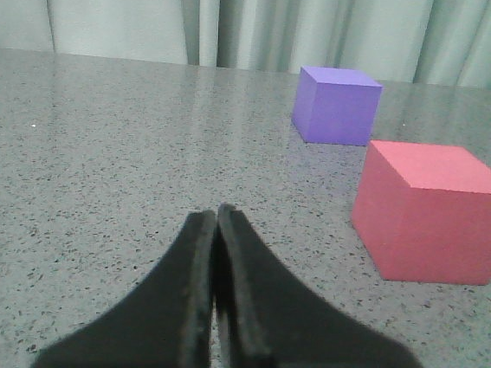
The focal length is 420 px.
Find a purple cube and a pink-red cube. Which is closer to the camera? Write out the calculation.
Purple cube: pixel (336, 103), depth ≈ 38.8 cm
Pink-red cube: pixel (423, 208), depth ≈ 21.7 cm
Depths: 21.7 < 38.8
Closer: pink-red cube
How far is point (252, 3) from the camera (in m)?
0.62
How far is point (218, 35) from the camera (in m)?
0.65
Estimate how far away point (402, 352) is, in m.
0.06
